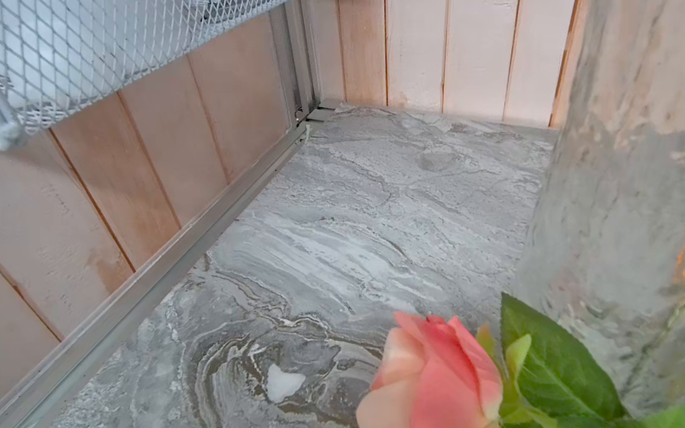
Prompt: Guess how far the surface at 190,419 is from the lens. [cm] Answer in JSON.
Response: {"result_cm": 21}

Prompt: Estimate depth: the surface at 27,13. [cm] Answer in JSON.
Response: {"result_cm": 15}

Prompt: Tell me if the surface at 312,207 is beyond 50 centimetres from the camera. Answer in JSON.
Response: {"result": false}

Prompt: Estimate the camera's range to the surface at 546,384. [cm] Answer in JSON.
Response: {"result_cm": 14}

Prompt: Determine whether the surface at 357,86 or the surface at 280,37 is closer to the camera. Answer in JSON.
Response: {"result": "surface at 280,37"}

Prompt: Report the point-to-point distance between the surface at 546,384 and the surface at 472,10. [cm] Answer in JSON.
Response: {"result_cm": 37}

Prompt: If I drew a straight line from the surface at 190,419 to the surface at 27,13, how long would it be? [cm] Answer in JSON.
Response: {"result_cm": 17}

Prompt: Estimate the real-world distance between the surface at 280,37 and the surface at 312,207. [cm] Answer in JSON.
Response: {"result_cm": 20}

